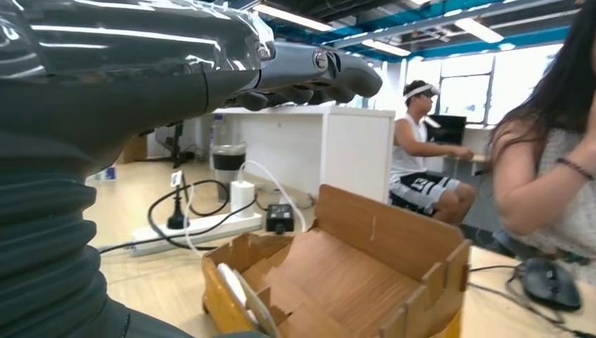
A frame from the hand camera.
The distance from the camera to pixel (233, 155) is 27.2 in.
